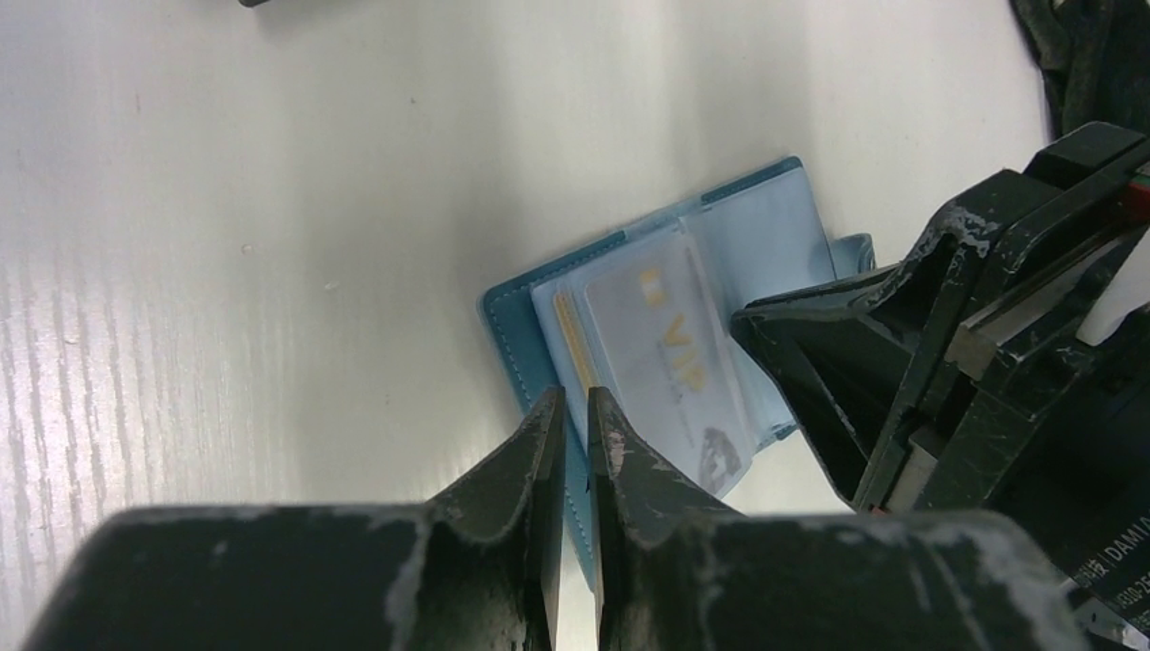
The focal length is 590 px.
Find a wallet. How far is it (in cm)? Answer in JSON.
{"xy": [609, 319], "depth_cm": 18.5}
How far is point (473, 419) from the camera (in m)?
0.174
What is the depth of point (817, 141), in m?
0.252
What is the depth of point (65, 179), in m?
0.126
